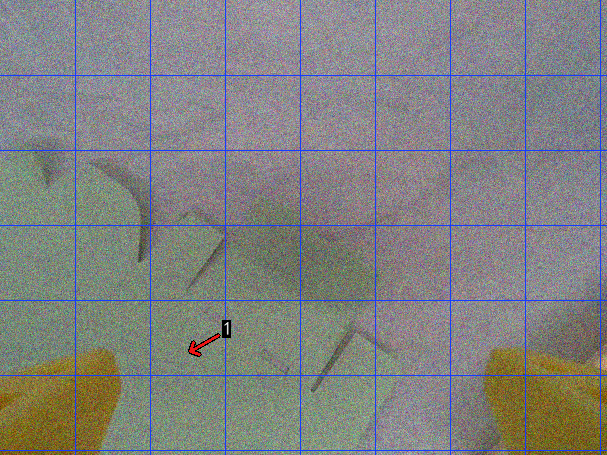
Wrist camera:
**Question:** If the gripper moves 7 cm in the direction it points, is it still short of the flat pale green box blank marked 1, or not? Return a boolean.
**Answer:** True

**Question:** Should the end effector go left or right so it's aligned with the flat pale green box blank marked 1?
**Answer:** Left

